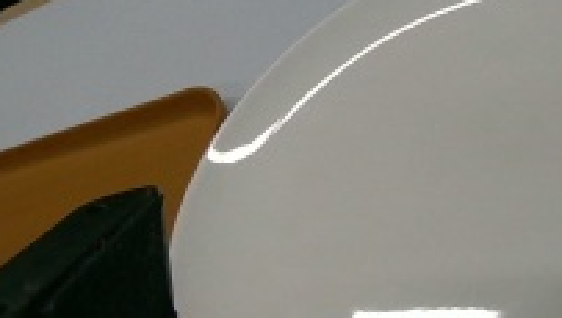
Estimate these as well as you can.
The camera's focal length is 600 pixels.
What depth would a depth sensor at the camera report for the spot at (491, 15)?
22.3 centimeters

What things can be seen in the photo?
A pale plate-like object, an orange-brown tray-like object, a dark green or black object and a light grey surface.

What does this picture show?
It is a close view of a smooth, pale curved object that looks like a plate, next to a brown tray-like object and something dark, on a light grey surface.

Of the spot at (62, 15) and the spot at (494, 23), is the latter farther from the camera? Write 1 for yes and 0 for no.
0

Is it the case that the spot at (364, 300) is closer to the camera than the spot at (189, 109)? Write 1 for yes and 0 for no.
1

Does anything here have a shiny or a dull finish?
Shiny, with bright white reflections

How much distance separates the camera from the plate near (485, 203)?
17.4 centimeters

